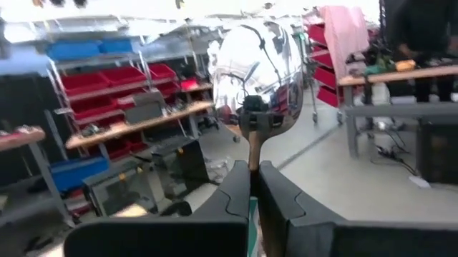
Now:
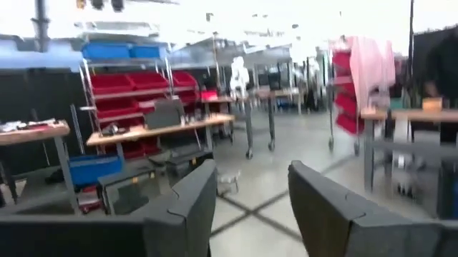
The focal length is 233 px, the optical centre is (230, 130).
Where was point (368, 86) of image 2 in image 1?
[344, 55]
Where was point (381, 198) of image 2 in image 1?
[366, 162]
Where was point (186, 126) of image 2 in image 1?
[169, 117]
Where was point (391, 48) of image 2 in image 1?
[362, 15]
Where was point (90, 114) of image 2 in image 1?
[67, 117]
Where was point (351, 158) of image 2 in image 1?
[335, 129]
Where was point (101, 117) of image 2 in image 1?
[79, 119]
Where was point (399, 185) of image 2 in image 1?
[382, 149]
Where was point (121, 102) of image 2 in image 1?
[98, 101]
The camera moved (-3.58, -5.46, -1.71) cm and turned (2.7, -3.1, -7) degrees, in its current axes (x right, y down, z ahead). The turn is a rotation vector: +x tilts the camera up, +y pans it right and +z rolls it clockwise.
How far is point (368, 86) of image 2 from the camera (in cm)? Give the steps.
Match in image 1: (344, 55)
Lens distortion: small
With the camera's turn undone = (344, 55) rotated by (-2.7, 3.1, 7) degrees = (366, 80)
Parallax in y = 80 − 86 = -6 px, too small to triangulate
Estimated depth ≈ 343.9 cm
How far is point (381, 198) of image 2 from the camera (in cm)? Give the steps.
Match in image 1: (366, 162)
Lens distortion: small
With the camera's turn undone = (366, 162) rotated by (-2.7, 3.1, 7) degrees = (379, 192)
Parallax in y = 192 − 198 = -6 px, too small to triangulate
Estimated depth ≈ 215.0 cm
